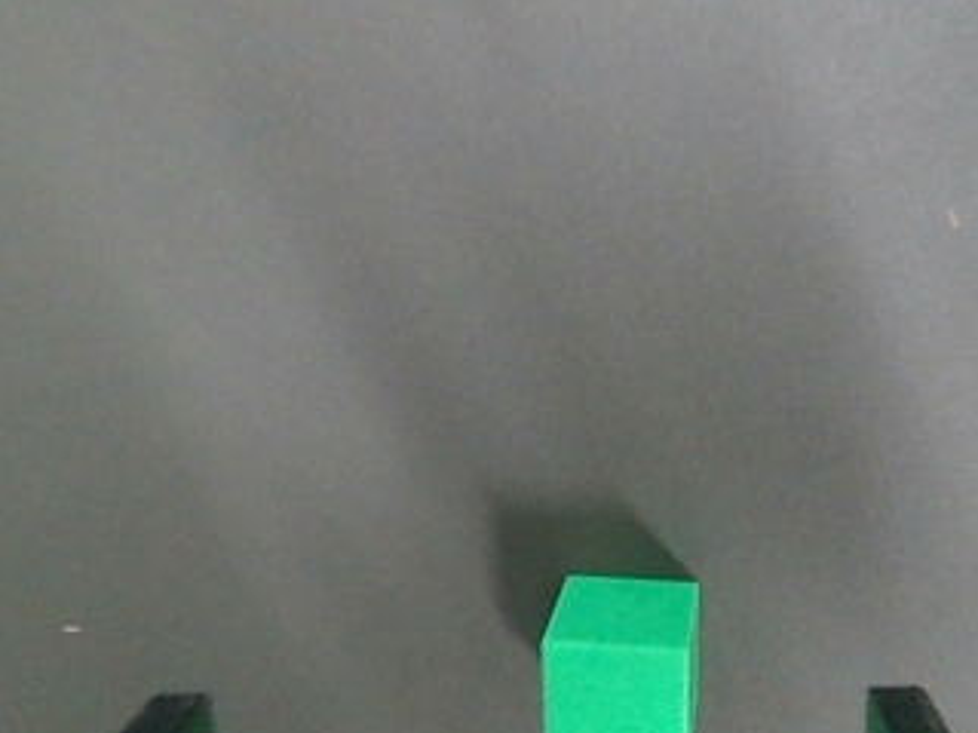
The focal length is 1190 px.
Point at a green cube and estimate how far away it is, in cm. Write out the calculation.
Location: (620, 642)
Opposite edges: (544, 677), (697, 677)
Size in pixels = 697 - 544 = 153 px
Physical size ~ 3.6 cm
Depth = focal length * physical size / size in pixels = 1190 * 3.6 / 153 = 28.0 cm
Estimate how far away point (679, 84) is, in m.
0.279
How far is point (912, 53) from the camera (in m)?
0.271
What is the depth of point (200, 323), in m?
0.308
